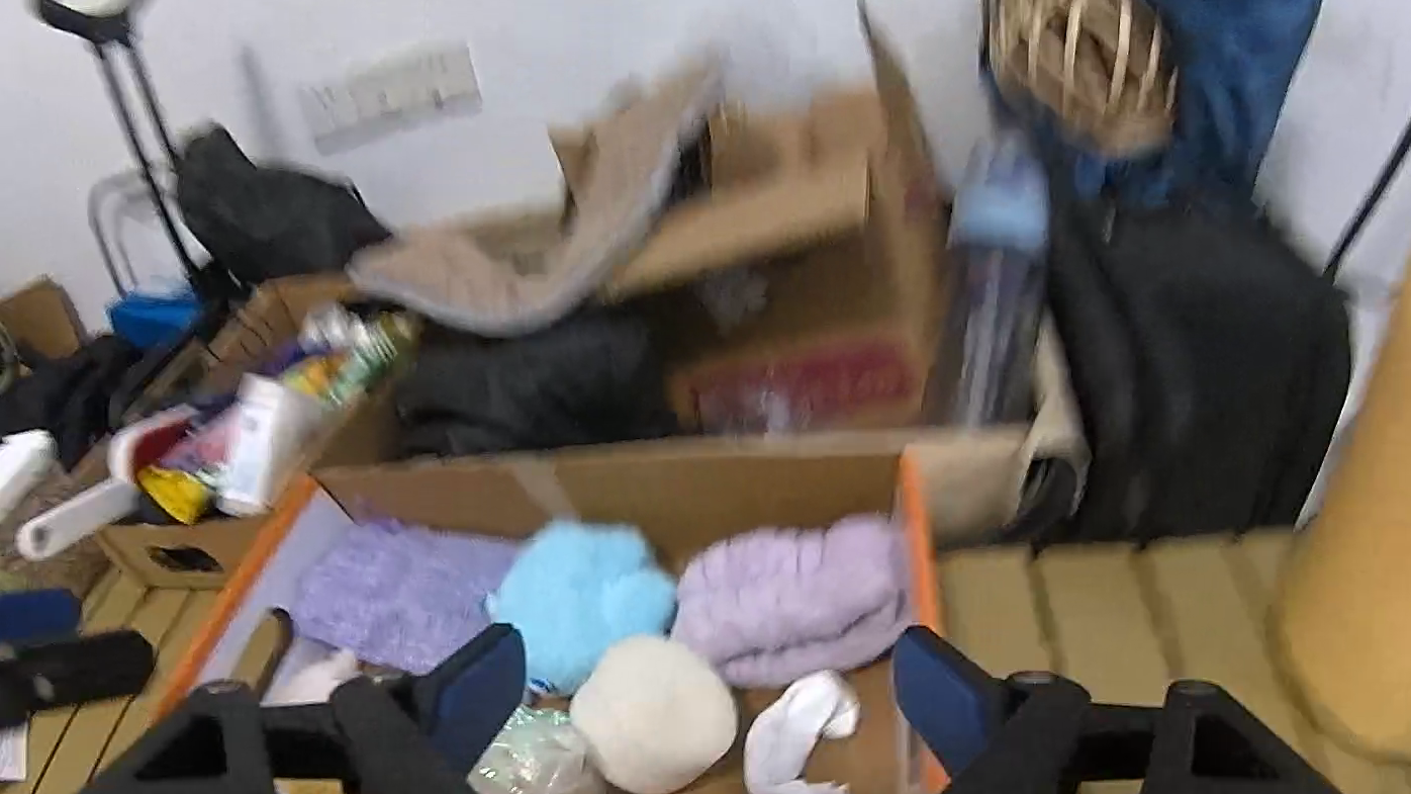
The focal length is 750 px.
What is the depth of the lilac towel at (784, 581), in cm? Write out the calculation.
Physical size: about 6.4 cm
Edges: (777, 530), (799, 677)
Size in pixels = sqrt((799 - 777)^2 + (677 - 530)^2) = 149 px
Depth = focal length * physical size / size in pixels = 750 * 6.4 / 149 = 32.2 cm
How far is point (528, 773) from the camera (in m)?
0.241
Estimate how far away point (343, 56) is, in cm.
74.4
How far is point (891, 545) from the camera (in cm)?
30.5
